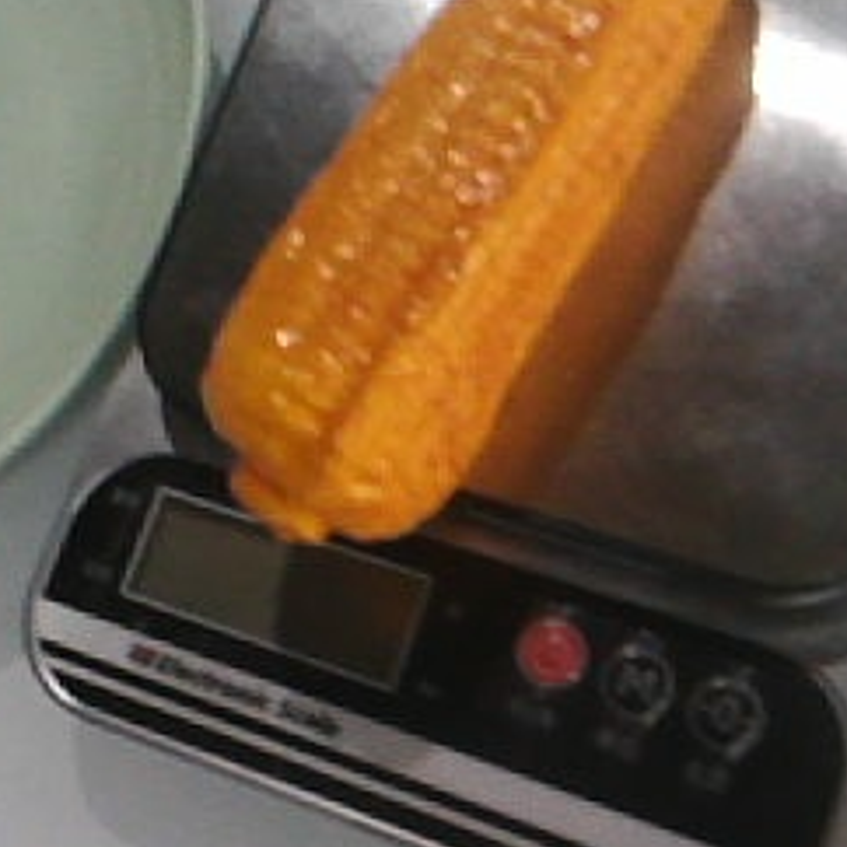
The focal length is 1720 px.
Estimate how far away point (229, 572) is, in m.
0.310
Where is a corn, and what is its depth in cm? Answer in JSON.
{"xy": [383, 327], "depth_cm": 25.9}
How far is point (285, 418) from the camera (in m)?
0.259
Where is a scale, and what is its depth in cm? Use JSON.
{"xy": [607, 687], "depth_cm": 28.6}
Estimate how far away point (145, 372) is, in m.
0.312
